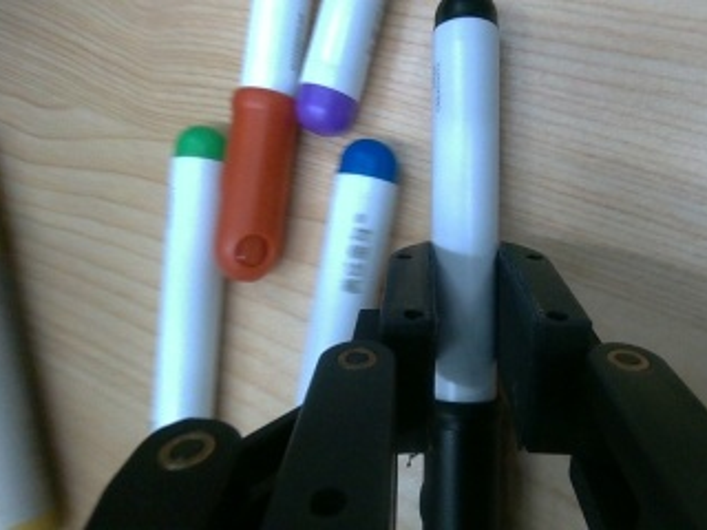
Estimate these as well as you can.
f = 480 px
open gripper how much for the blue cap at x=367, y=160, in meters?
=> That'd be about 0.013 meters.
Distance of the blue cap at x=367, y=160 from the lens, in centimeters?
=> Its depth is about 11.1 centimeters.
